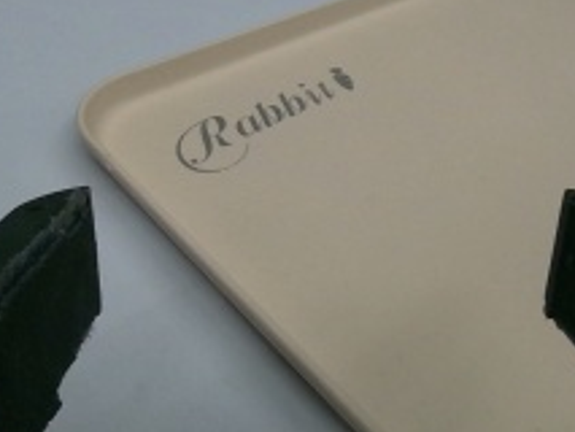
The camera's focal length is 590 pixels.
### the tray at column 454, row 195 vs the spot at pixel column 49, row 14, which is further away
The spot at pixel column 49, row 14.

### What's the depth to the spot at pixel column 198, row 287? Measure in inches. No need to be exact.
8 in.

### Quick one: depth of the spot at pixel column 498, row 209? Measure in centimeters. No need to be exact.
23 cm.

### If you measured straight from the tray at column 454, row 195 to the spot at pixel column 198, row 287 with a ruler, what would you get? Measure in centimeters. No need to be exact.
11 cm.

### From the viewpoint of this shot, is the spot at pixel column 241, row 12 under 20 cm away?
No.

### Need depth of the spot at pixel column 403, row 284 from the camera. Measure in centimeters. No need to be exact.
20 cm.

